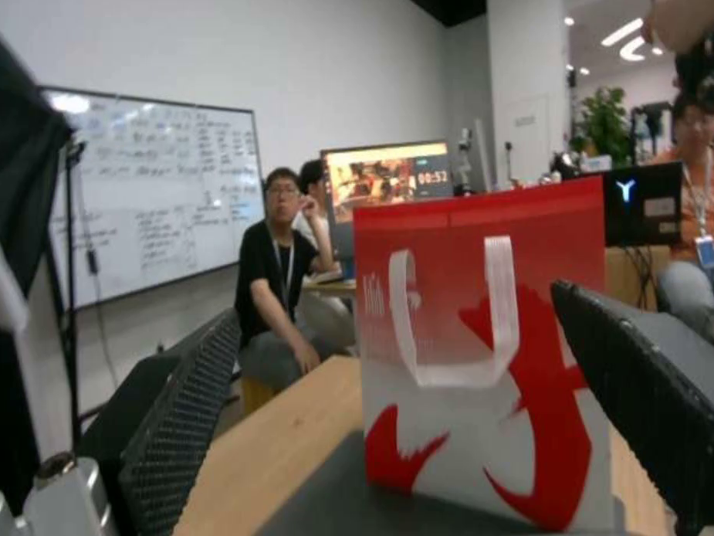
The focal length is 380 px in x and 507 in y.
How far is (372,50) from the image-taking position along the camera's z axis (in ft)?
14.518

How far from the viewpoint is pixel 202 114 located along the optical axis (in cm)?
270.4

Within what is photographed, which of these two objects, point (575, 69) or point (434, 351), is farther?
point (575, 69)

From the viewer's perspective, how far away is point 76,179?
6.786 ft

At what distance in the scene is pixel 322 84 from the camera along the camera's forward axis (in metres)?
3.747

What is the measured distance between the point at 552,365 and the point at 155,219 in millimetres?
2555

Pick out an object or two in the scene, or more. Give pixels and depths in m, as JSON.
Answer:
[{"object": "takeout bag", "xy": [485, 355], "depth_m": 0.393}]

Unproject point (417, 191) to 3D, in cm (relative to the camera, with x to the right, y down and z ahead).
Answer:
(27.9, -26.6, 174.2)

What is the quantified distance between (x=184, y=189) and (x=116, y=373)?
98.8 cm

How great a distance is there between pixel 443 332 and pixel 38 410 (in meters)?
2.525

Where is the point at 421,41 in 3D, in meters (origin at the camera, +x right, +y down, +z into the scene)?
(0.911, -2.408, 5.329)

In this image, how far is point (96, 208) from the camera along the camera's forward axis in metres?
2.148

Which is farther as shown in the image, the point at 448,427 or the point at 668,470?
the point at 448,427

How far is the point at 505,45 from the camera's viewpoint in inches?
197.80

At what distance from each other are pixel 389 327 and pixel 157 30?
276.4cm

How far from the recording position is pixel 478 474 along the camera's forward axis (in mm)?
430

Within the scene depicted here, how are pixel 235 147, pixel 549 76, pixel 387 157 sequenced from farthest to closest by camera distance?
1. pixel 549 76
2. pixel 235 147
3. pixel 387 157

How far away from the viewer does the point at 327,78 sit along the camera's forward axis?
380.8cm
